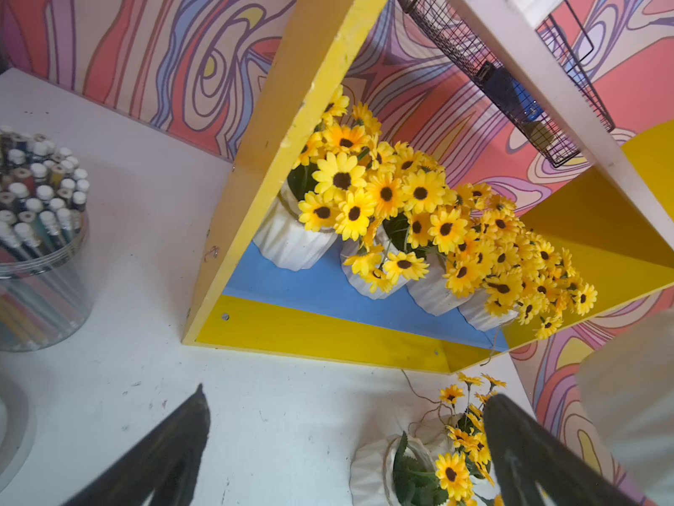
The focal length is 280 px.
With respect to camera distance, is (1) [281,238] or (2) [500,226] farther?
(2) [500,226]

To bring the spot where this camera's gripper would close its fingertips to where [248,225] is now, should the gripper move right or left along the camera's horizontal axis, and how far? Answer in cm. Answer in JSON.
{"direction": "left", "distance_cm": 6.7}

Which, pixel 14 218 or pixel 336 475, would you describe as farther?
pixel 336 475

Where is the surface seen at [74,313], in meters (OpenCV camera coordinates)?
(-0.257, 0.056, 0.286)

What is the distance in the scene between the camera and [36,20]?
40.7cm

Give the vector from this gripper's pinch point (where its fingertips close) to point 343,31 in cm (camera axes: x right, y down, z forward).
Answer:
(0.0, -13.8, 2.5)

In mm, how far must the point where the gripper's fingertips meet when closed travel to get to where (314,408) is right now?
348

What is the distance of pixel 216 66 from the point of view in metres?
0.475

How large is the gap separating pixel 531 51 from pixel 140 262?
443 mm

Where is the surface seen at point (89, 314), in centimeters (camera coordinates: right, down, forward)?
(-27.1, 6.2, 31.8)

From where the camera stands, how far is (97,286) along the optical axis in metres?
0.341

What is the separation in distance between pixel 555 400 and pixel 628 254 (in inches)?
19.91

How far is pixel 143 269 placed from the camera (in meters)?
0.377

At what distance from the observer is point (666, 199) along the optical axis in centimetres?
37.4

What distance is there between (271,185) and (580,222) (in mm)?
519

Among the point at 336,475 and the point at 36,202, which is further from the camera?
the point at 336,475

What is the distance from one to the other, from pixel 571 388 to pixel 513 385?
147 millimetres

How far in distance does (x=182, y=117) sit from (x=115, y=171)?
6.44 inches

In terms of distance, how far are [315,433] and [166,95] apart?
0.565m

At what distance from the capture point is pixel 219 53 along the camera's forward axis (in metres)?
0.462

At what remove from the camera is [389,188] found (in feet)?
0.766

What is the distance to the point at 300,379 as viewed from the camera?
0.416m

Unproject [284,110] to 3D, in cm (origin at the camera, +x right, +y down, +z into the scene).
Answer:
(-3.2, -8.2, 17.4)

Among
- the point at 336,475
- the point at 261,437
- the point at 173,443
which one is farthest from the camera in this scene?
the point at 336,475

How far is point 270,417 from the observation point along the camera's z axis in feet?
1.210

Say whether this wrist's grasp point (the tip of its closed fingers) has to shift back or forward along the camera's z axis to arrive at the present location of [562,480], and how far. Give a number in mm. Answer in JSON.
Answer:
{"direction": "back", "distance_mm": 33}

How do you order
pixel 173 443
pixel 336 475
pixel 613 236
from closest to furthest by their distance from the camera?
1. pixel 173 443
2. pixel 336 475
3. pixel 613 236
